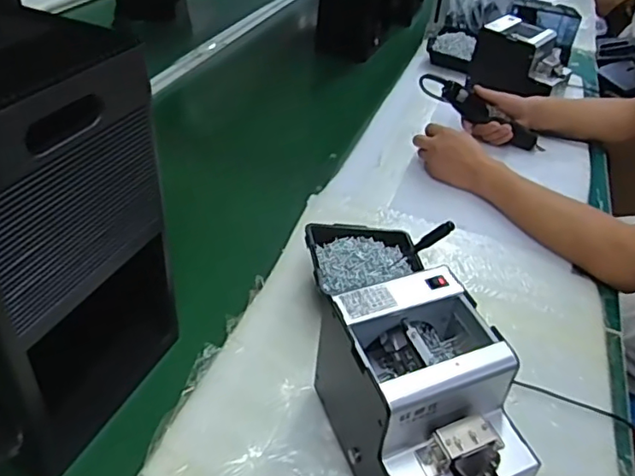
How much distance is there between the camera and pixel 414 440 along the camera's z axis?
1.604 feet

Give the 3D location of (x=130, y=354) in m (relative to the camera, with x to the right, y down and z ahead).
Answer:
(-0.202, 0.124, 0.666)

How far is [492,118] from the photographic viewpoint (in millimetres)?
1005

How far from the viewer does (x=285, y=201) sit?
0.887 m

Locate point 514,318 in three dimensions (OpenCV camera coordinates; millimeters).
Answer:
(239, 96, 696)

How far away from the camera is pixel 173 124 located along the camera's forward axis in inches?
66.74

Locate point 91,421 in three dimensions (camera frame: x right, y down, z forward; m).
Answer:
(-0.215, 0.174, 0.596)

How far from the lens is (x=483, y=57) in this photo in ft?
3.912

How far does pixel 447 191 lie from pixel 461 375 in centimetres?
48.2

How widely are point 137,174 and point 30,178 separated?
4.56 inches

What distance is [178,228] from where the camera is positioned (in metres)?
0.894

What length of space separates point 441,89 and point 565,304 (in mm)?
458

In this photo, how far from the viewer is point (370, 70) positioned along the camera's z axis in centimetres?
142.8

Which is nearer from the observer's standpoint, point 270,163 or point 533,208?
point 533,208

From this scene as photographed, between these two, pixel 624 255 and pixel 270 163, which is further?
pixel 270 163

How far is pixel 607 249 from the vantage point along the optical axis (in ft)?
2.453

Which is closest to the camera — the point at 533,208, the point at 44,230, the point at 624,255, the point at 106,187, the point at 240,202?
the point at 44,230

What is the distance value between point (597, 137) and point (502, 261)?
1.547 ft

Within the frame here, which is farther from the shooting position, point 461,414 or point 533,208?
point 533,208

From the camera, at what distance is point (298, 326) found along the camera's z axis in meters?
0.680

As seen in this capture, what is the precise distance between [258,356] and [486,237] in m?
0.385

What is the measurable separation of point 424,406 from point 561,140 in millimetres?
759

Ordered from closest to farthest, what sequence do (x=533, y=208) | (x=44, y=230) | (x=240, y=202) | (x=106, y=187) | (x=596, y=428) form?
(x=44, y=230), (x=106, y=187), (x=596, y=428), (x=533, y=208), (x=240, y=202)
